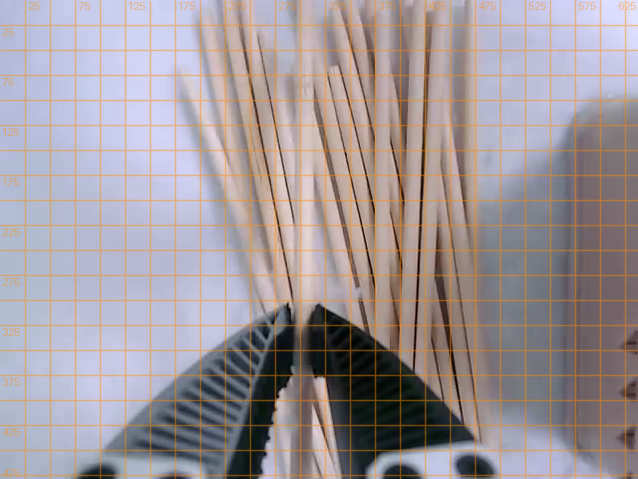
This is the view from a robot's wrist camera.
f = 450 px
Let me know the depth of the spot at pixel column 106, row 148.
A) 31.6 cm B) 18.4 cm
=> B
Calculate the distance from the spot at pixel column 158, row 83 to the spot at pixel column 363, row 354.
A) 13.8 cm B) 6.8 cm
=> A
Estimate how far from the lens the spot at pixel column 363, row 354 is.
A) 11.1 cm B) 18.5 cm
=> A
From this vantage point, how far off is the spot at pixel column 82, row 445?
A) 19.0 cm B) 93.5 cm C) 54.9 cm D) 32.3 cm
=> A
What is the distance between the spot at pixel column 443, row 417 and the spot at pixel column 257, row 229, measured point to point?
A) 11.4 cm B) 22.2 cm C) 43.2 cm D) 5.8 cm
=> A
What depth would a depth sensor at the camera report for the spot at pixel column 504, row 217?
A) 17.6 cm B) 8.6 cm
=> A
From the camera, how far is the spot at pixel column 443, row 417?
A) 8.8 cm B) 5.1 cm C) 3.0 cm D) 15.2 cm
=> A
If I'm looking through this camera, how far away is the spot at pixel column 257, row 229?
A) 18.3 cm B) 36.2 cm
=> A
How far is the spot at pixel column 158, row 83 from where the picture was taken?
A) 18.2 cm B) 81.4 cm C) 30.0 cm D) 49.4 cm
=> A
